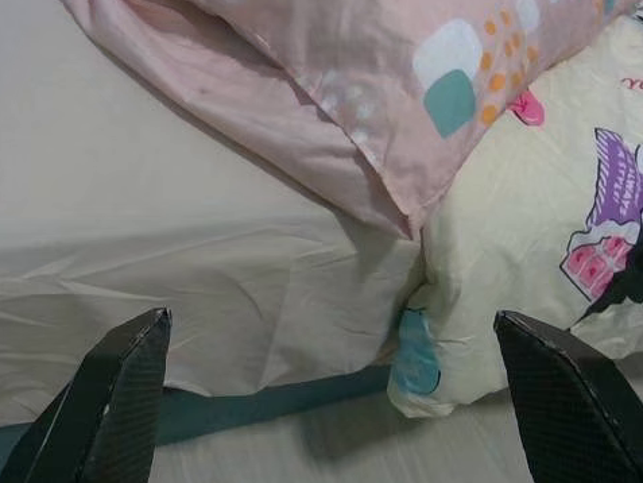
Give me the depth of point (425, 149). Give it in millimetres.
415 millimetres.
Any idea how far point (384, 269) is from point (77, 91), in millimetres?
311 millimetres.
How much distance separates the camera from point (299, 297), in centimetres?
47.5 centimetres.
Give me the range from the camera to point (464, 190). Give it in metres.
0.475 metres.
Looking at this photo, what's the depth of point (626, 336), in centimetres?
68.8 centimetres.
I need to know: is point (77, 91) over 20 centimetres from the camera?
Yep.
